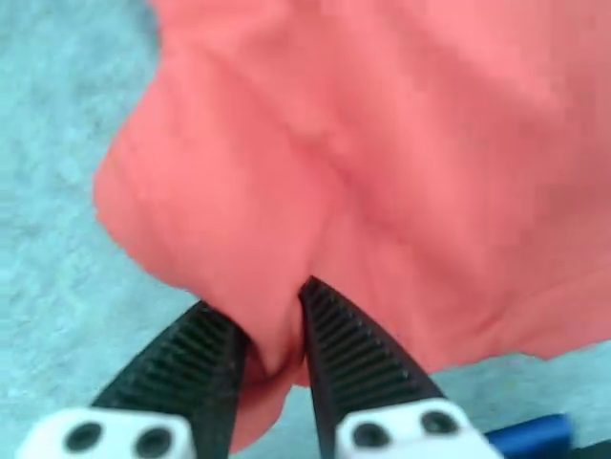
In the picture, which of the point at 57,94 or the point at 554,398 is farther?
the point at 554,398

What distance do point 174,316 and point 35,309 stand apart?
5.3cm

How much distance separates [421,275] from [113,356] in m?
0.13

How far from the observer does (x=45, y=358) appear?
0.595 ft

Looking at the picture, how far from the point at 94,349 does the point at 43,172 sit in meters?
0.08

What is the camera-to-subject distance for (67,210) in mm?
159

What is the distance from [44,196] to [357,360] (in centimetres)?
12.7

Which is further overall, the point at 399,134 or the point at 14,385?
the point at 14,385

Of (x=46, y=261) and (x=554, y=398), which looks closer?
(x=46, y=261)

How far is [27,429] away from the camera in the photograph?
0.20m

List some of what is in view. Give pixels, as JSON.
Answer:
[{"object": "red shirt", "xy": [382, 163]}]

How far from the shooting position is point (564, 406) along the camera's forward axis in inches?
8.82

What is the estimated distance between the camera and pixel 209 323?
106 millimetres

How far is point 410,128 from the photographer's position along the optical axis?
0.486ft

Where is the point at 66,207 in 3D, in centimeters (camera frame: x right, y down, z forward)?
(-8.5, -0.7, 15.8)

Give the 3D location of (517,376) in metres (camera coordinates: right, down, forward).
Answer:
(0.105, 0.073, 0.212)

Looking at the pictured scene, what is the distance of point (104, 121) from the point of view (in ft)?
0.48

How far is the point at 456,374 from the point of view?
8.16 inches
